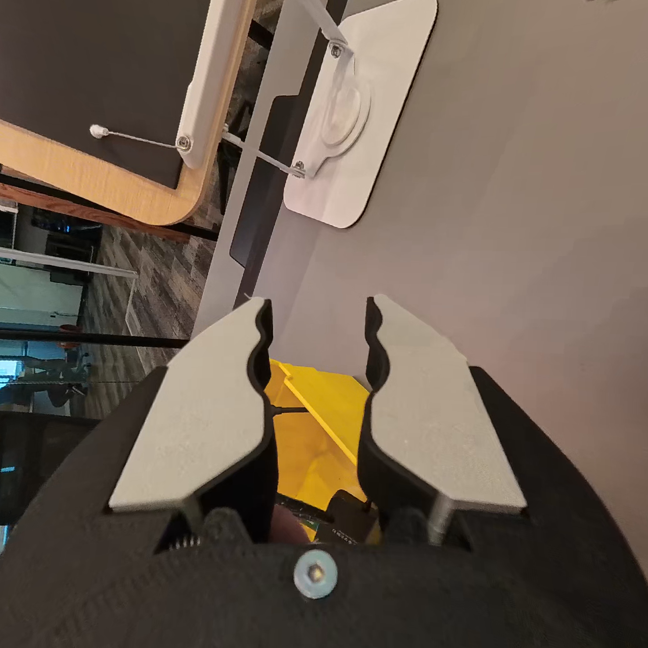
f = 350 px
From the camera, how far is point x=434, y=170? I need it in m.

Roughly 0.315 m

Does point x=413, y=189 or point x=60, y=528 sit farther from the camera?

Point x=413, y=189

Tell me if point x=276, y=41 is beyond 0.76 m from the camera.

No

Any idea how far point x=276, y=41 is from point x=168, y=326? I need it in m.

Roughly 2.742 m

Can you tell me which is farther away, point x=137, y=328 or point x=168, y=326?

Point x=137, y=328

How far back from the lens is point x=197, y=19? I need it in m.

Roughly 0.271 m

